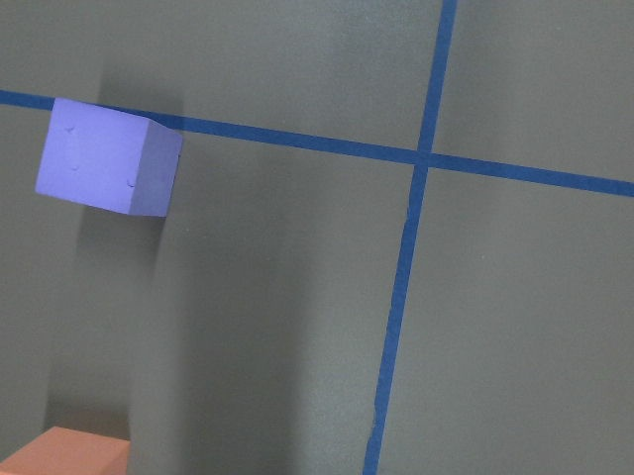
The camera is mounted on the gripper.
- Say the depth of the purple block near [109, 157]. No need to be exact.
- around 27 cm
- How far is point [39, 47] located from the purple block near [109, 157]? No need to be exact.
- around 14 cm
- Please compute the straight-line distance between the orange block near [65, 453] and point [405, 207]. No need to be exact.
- around 29 cm
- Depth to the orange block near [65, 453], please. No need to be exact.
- around 31 cm
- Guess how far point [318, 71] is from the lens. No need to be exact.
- around 33 cm
